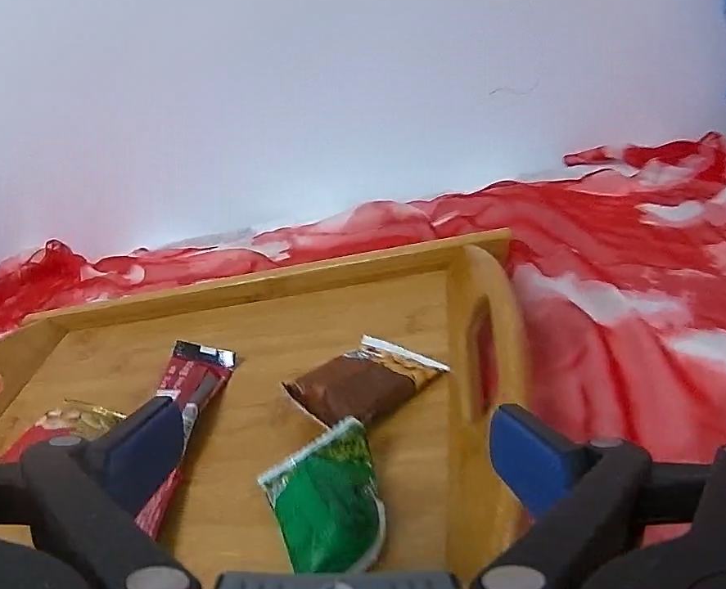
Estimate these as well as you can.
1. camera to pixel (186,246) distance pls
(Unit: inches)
24.3 inches, roughly.
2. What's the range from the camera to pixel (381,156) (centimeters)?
59.8 centimeters.
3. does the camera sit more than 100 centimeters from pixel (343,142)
No
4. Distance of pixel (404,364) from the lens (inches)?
It's roughly 11.6 inches from the lens.
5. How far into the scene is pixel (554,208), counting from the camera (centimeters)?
About 45.6 centimeters from the camera.
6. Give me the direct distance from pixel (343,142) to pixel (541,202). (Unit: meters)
Roughly 0.218 meters in a straight line.
